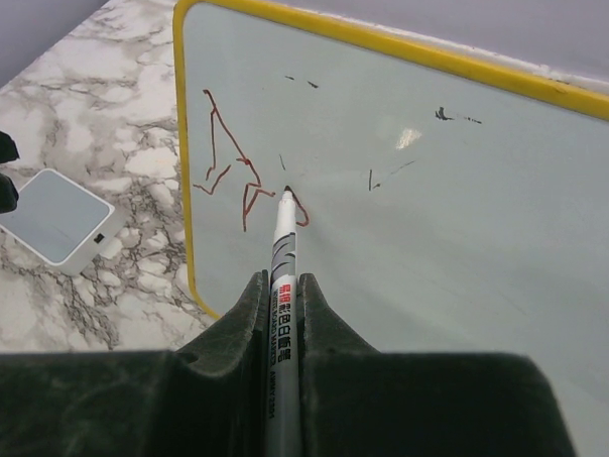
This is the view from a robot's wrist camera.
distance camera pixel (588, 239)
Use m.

0.129

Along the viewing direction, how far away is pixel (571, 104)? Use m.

0.114

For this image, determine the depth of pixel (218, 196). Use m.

0.223

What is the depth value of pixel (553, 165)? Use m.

0.124

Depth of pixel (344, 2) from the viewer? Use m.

0.484

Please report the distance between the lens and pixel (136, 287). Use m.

0.331

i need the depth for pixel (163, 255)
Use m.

0.344

